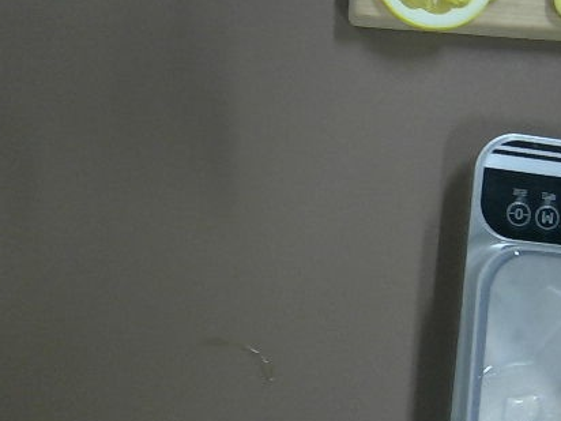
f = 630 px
The range from the camera to the surface at (475,93) is 12.6 inches.
Relative to the camera, the surface at (297,164) sits at a depth of 12.4 inches.
A string stretched from the surface at (293,339) to the surface at (475,93) would measure 6.2 inches.
The estimated depth of the surface at (293,339) from the camera is 12.4 inches.
The surface at (115,120) sits 12.3 inches from the camera.
The surface at (494,94) is at a depth of 12.7 inches.
